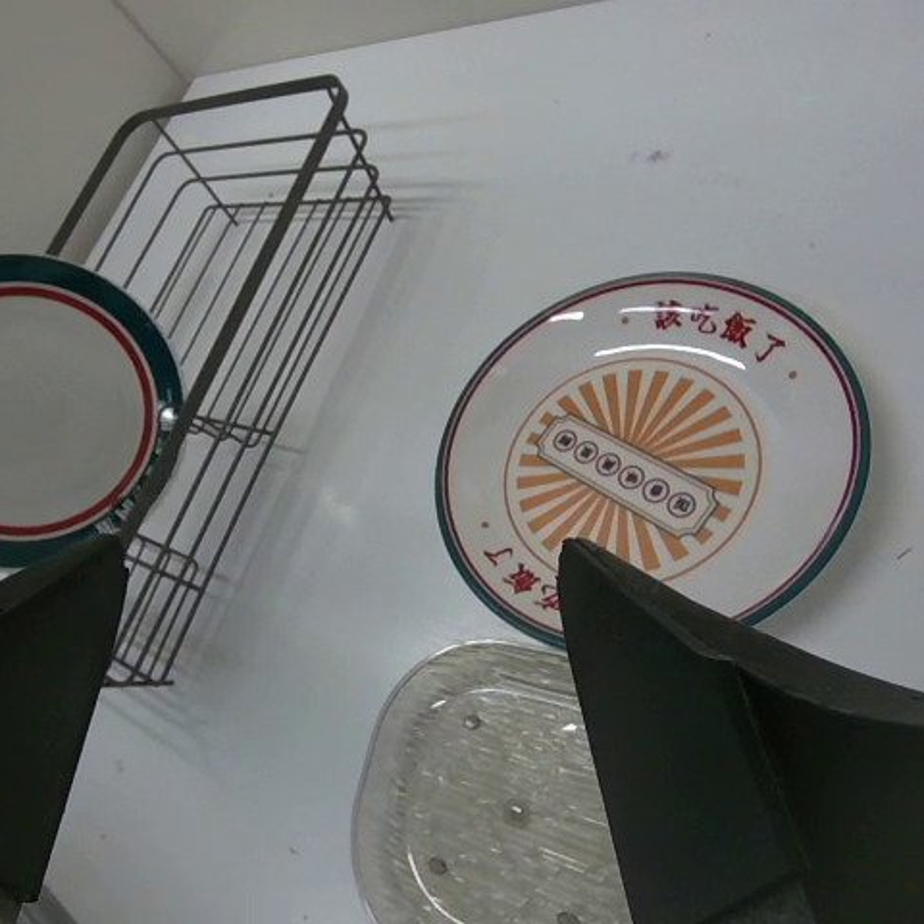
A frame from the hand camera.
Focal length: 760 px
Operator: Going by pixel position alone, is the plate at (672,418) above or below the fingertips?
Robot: The plate at (672,418) appears above the fingertips in the image.
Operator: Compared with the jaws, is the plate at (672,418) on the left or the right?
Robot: Right, that's it.
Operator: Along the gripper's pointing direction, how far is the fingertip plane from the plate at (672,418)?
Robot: It's 6.8 inches.
